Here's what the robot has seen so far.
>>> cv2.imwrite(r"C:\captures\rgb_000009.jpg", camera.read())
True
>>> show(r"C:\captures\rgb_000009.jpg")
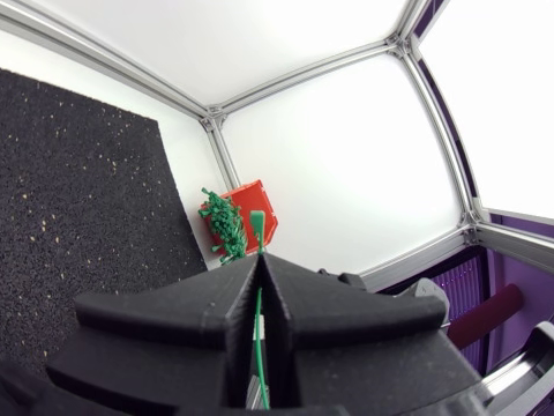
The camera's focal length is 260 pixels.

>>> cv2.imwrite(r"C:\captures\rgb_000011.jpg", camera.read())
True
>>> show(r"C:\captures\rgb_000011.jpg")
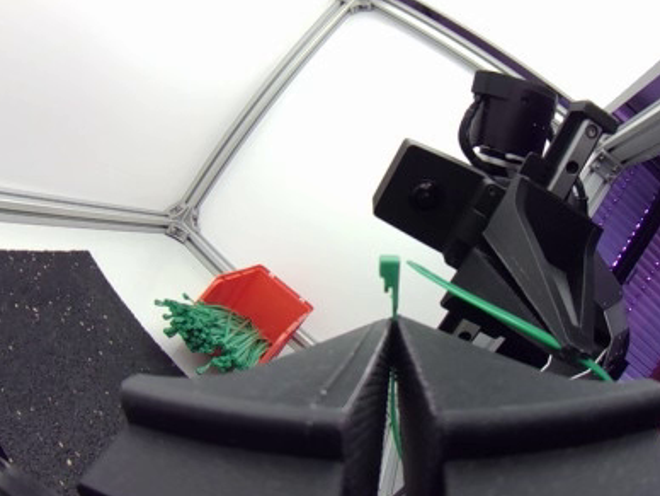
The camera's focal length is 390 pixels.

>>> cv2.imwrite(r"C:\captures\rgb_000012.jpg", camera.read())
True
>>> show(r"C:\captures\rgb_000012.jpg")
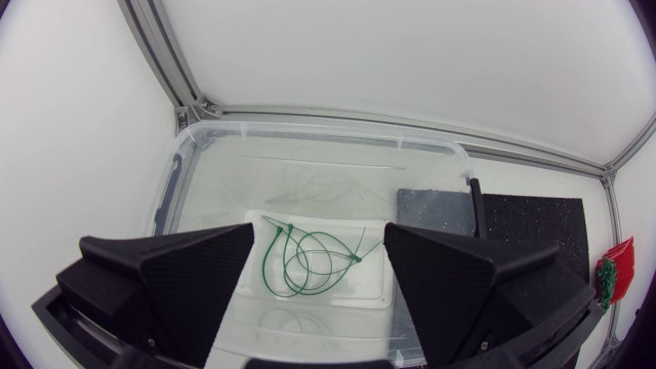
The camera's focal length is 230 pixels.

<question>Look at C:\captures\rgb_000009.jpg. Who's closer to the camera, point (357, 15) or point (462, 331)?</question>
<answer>point (357, 15)</answer>
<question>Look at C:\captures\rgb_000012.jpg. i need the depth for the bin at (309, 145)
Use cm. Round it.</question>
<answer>about 21 cm</answer>
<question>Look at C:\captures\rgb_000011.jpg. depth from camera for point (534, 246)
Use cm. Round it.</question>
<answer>about 12 cm</answer>
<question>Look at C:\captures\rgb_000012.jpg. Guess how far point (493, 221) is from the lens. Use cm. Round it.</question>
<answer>about 31 cm</answer>
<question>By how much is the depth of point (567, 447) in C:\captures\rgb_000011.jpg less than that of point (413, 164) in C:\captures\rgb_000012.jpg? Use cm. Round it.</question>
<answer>18 cm</answer>
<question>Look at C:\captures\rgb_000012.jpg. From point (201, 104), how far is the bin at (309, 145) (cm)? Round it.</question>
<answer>about 27 cm</answer>
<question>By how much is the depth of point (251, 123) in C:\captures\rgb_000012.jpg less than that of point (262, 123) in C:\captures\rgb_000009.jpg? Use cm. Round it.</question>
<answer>65 cm</answer>
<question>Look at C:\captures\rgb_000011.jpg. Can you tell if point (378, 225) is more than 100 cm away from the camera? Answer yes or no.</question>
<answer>no</answer>
